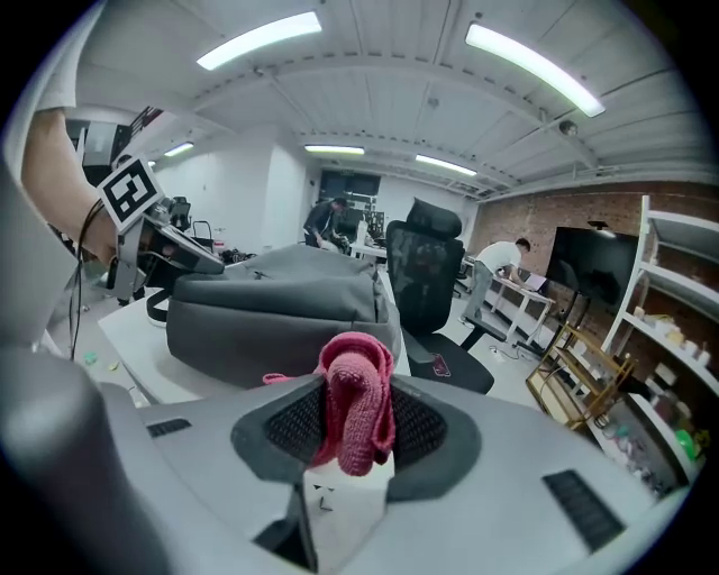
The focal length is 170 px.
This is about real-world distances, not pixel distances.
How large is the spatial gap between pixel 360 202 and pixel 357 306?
17.613 ft

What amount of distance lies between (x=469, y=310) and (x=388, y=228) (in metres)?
2.154

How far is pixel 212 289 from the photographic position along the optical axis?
0.155 meters

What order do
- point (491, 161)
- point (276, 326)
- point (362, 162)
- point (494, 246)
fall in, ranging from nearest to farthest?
point (276, 326) → point (494, 246) → point (491, 161) → point (362, 162)

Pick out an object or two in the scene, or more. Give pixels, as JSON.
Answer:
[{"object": "pink knitted cloth", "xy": [354, 410]}]

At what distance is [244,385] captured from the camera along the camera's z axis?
0.161 m

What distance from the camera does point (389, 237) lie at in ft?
2.441

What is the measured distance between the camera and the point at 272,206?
2986 millimetres

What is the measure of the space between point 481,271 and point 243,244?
415.2 cm

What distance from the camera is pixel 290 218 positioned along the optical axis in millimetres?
3776

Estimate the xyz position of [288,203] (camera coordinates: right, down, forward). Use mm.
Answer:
(-1606, -2025, 3500)

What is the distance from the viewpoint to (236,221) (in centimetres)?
286.3

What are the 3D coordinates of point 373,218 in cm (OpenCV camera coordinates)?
(18.0, -84.6, 186.5)

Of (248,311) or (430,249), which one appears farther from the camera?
(430,249)

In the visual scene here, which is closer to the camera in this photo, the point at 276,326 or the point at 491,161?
the point at 276,326

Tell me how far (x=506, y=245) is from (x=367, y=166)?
3.984m

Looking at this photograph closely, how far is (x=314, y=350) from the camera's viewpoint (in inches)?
6.04

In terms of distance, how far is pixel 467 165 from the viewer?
2.631 meters
